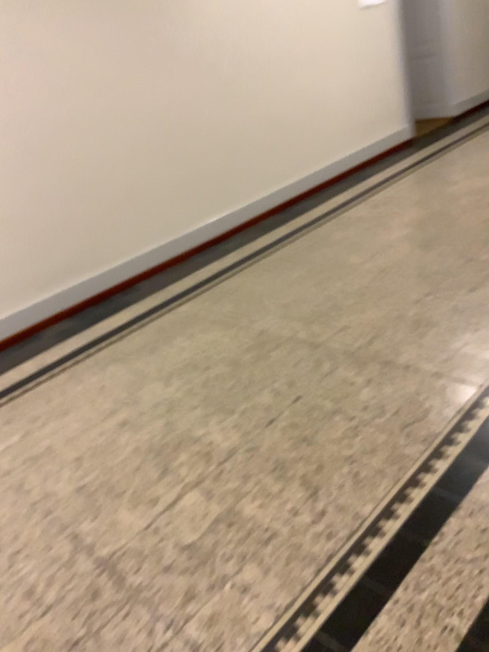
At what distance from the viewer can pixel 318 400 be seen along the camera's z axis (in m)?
2.32

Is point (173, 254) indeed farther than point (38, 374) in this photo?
Yes

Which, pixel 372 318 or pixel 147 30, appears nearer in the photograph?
pixel 372 318

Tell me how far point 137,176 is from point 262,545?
3.18 meters

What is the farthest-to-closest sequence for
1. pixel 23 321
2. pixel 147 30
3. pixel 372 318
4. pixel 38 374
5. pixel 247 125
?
pixel 247 125 > pixel 147 30 > pixel 23 321 > pixel 38 374 > pixel 372 318

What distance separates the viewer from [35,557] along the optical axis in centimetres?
188

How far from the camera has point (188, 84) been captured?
436 centimetres

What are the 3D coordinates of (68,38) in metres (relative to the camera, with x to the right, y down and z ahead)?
(-1.15, -1.86, 3.61)

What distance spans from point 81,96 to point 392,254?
93.3 inches

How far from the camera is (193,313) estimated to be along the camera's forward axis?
345cm

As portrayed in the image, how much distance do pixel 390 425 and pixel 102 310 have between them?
241cm

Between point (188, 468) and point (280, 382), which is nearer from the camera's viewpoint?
point (188, 468)

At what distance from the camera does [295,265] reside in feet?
12.5

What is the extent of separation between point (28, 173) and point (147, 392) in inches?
72.5

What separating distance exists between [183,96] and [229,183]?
82cm

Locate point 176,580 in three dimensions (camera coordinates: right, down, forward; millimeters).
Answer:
(-203, 787, 1643)

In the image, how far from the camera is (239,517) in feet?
5.97

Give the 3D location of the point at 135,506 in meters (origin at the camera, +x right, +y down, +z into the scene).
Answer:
(-0.39, 0.68, 1.98)

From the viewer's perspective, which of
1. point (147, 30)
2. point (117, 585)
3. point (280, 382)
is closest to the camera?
point (117, 585)

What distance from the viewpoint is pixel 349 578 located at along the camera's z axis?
59.9 inches

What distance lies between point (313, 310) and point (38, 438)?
5.15 ft

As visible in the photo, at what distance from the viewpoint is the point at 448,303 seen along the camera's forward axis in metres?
2.81

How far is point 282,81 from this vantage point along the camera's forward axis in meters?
4.88
